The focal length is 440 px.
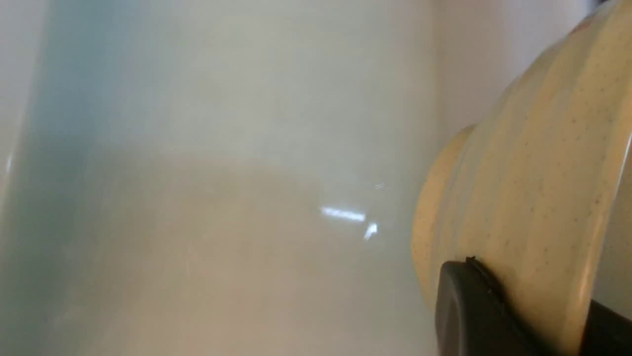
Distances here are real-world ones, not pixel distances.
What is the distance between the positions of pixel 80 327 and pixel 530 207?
0.271 m

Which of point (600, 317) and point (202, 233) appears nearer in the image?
point (600, 317)

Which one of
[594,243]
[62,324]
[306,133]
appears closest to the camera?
[594,243]

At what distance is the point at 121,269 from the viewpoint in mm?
289

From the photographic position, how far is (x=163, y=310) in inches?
11.50

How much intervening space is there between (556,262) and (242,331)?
0.858 ft

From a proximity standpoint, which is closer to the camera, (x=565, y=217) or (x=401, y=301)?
(x=565, y=217)

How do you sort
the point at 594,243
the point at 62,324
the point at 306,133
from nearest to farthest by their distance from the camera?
1. the point at 594,243
2. the point at 62,324
3. the point at 306,133

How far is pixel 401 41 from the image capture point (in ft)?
1.426

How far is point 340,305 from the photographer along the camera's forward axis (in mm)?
351

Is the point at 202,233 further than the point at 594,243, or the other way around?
the point at 202,233

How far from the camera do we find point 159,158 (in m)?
0.316

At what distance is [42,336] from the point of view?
26.2 centimetres

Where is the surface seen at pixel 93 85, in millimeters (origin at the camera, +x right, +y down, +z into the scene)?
(-155, -67, 309)

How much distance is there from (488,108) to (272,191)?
19.9 centimetres

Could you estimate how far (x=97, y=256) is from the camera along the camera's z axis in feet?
0.935

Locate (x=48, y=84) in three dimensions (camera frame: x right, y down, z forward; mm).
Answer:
(-179, -66, 297)

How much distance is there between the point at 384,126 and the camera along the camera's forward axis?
405 millimetres

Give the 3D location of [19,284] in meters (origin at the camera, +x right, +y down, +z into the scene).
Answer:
(-0.177, 0.060, 0.264)

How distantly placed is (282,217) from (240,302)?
7.0 centimetres

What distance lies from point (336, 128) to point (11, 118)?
0.232m

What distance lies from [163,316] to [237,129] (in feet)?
0.473

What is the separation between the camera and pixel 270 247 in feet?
1.098
